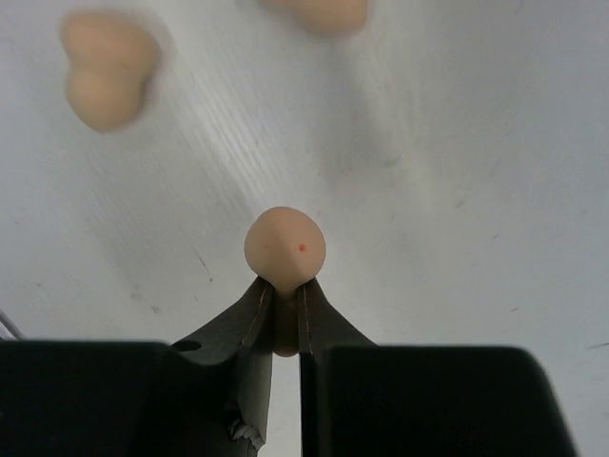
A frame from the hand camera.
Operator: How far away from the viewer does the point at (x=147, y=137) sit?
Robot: It's 212 millimetres away.
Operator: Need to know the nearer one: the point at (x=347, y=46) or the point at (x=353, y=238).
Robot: The point at (x=347, y=46) is nearer.
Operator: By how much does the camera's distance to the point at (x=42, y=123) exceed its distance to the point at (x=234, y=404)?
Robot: Something like 152 millimetres.
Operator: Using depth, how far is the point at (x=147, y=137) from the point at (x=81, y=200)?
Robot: Somewhere around 63 millimetres.
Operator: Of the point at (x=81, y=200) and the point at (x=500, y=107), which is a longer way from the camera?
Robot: It's the point at (x=81, y=200).
